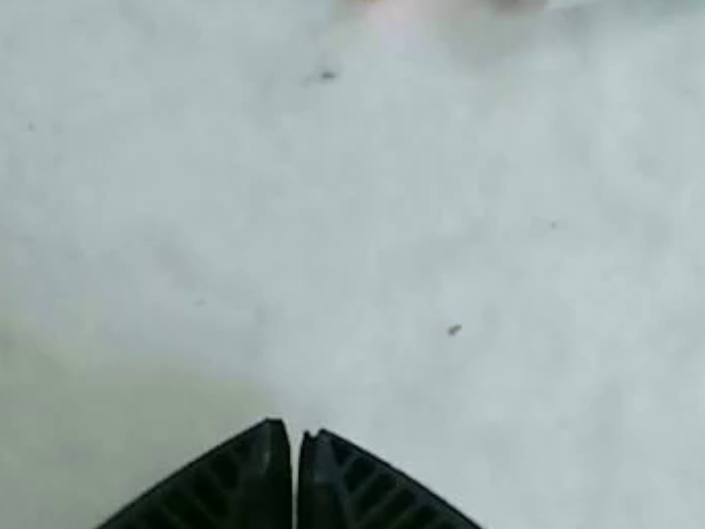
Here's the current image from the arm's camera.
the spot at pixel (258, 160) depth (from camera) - 6.6 inches.
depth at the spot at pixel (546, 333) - 6.5 inches.
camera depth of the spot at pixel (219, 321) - 6.3 inches.
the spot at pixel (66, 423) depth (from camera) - 6.1 inches.
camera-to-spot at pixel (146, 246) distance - 6.4 inches.
